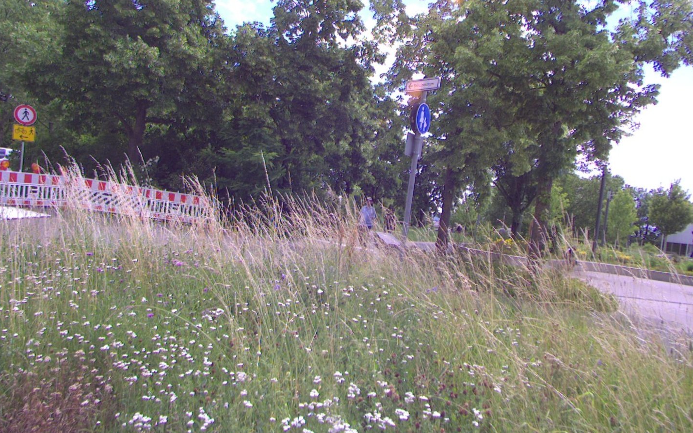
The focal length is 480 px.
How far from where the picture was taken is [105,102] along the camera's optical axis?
1579cm

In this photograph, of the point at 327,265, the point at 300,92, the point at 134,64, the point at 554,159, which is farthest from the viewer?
the point at 300,92

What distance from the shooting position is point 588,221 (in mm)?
70740

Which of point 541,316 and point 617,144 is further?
point 617,144

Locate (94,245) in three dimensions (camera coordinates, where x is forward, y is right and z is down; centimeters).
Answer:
(505, -266, 29)

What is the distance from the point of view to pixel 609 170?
84.4 ft

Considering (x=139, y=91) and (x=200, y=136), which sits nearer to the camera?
(x=139, y=91)

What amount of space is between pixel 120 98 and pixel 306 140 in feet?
21.2

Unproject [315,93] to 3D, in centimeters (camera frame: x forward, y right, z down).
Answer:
(1781, -117, -445)

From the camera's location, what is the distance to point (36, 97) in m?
16.7

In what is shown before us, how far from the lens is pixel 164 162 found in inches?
819

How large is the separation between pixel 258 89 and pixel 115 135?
312 inches

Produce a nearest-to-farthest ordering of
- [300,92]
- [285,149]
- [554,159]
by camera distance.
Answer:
1. [554,159]
2. [300,92]
3. [285,149]

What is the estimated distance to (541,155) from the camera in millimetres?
11864

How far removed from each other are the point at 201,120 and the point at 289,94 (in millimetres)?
4903

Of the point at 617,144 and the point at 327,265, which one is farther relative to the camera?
the point at 617,144

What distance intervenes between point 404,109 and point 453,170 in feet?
10.2

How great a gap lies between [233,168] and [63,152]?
732cm

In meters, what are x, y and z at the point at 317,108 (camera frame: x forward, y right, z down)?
(21.24, -1.28, -4.65)

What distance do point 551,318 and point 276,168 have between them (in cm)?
1433

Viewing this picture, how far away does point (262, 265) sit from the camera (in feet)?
19.0

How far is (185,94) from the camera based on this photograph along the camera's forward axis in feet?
56.0

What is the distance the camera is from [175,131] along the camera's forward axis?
21.1 metres
